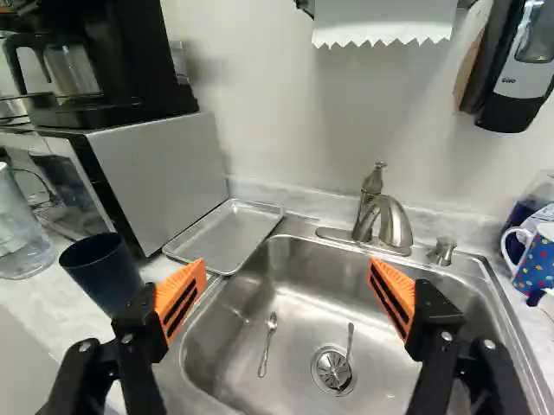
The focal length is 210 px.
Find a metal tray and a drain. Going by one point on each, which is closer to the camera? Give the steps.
Metal tray: at (226, 237), depth ≈ 62.1 cm
Drain: at (331, 371), depth ≈ 51.6 cm
Depths: 51.6 < 62.1
Answer: drain
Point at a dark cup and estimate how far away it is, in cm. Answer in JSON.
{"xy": [99, 261], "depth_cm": 31.3}
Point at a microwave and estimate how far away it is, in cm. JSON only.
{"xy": [141, 181], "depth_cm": 45.8}
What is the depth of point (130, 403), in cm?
7.7
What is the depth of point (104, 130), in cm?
37.6
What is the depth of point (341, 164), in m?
0.62
